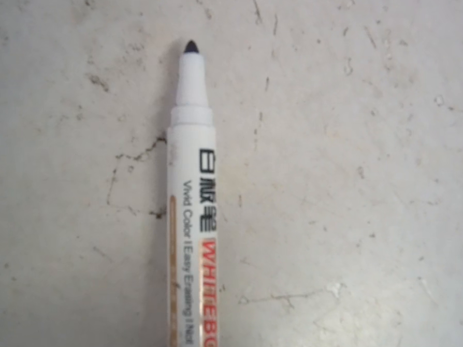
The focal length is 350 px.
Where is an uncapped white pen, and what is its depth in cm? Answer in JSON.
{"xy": [194, 223], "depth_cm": 8.9}
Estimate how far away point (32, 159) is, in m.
0.10
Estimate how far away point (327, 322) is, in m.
0.10
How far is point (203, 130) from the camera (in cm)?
9.3
